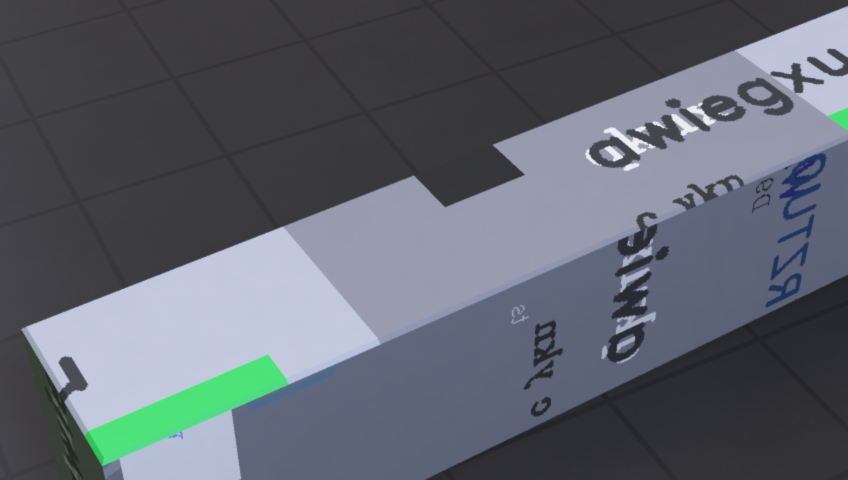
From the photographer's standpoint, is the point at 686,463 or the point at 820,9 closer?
the point at 686,463

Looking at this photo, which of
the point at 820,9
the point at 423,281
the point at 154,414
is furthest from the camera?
the point at 820,9

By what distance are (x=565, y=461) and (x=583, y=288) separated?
0.037 m

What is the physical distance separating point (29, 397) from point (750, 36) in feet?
0.729

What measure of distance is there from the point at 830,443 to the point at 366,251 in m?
0.104

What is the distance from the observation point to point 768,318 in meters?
0.334

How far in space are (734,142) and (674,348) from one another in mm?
46

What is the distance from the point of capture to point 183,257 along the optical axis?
0.351 m

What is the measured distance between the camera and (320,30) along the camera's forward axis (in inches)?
16.72

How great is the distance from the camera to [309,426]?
0.884ft

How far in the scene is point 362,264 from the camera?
282mm

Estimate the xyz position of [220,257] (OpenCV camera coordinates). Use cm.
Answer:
(-3.9, 0.3, 28.4)

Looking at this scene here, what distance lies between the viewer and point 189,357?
26.4 centimetres

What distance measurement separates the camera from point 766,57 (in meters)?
0.333

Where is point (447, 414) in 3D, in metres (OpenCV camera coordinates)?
(0.005, 0.034, 0.290)

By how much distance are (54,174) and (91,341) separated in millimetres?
119

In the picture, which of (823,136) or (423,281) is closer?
(423,281)

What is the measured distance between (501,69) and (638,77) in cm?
3.7

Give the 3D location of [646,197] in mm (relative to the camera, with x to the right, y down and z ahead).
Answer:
(44, -8, 296)

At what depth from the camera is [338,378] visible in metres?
0.266

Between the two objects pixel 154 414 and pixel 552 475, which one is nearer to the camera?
pixel 154 414

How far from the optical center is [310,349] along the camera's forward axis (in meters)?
0.265

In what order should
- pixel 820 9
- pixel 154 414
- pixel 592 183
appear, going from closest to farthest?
1. pixel 154 414
2. pixel 592 183
3. pixel 820 9
